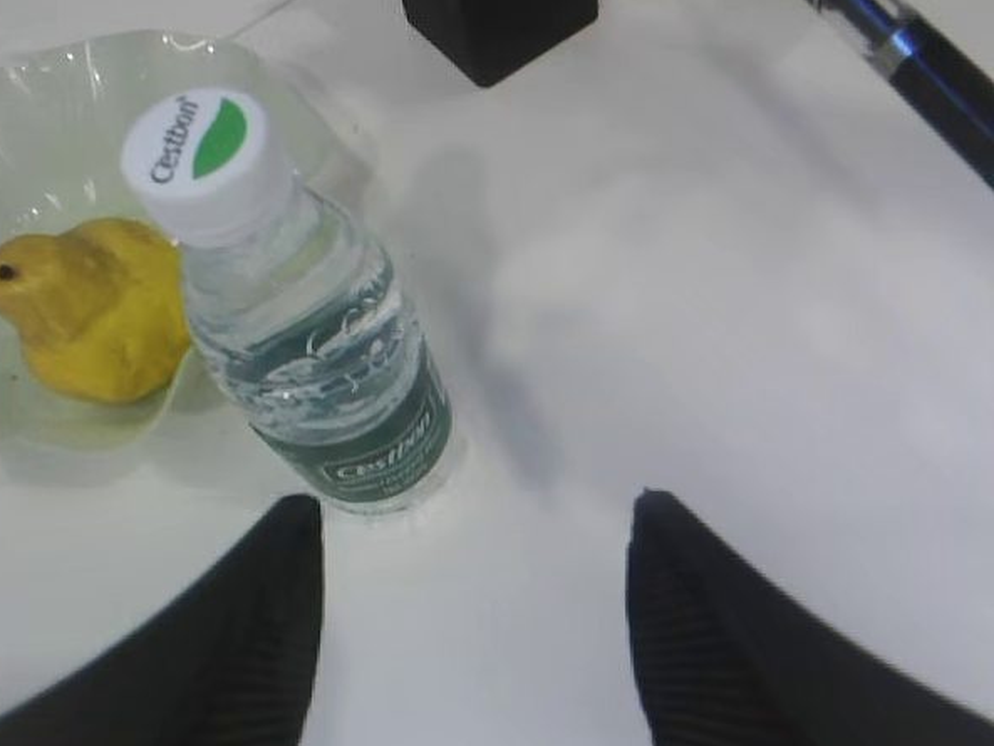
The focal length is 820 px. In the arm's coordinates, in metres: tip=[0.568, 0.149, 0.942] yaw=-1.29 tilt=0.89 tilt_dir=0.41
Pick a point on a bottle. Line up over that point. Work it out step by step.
Bottle: pixel (317, 337)
Where the gripper would land: (547, 693)
Offset right in the image: about -0.047 m
Offset up in the image: about 0.070 m
Image right, in the arm's axes = (cos(yaw), sin(yaw)) = (cos(-1.29), sin(-1.29)) = (0.277, -0.961)
Image up, in the arm's axes = (-sin(yaw), cos(yaw)) = (0.961, 0.277)
Move = offset right * image right + offset up * image up = -0.047 * (0.277, -0.961) + 0.070 * (0.961, 0.277) = (0.054, 0.065) m
New position = tip + move = (0.568, 0.149) + (0.054, 0.065) = (0.622, 0.214) m
Distance to move = sqrt(0.054^2 + 0.065^2) = 0.085 m
Already lined up (within 0.02 m)? 0.085 >= 0.02, so no
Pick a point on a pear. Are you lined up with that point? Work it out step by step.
Pear: pixel (88, 305)
Where the gripper would land: (547, 693)
Offset right in the image: about -0.157 m
Offset up in the image: about 0.126 m
Image right, in the arm's axes = (cos(yaw), sin(yaw)) = (cos(-1.29), sin(-1.29)) = (0.277, -0.961)
Image up, in the arm's axes = (-sin(yaw), cos(yaw)) = (0.961, 0.277)
Move = offset right * image right + offset up * image up = -0.157 * (0.277, -0.961) + 0.126 * (0.961, 0.277) = (0.078, 0.186) m
New position = tip + move = (0.568, 0.149) + (0.078, 0.186) = (0.646, 0.335) m
Distance to move = sqrt(0.078^2 + 0.186^2) = 0.202 m
Lined up (within 0.02 m)? 0.202 >= 0.02, so no
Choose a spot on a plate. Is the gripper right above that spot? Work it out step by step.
Plate: pixel (20, 113)
Where the gripper would land: (547, 693)
Offset right in the image: about -0.234 m
Offset up in the image: about 0.251 m
Image right, in the arm's axes = (cos(yaw), sin(yaw)) = (cos(-1.29), sin(-1.29)) = (0.277, -0.961)
Image up, in the arm's axes = (-sin(yaw), cos(yaw)) = (0.961, 0.277)
Move = offset right * image right + offset up * image up = -0.234 * (0.277, -0.961) + 0.251 * (0.961, 0.277) = (0.176, 0.294) m
New position = tip + move = (0.568, 0.149) + (0.176, 0.294) = (0.744, 0.443) m
Distance to move = sqrt(0.176^2 + 0.294^2) = 0.343 m
Lined up (within 0.02 m)? 0.343 >= 0.02, so no
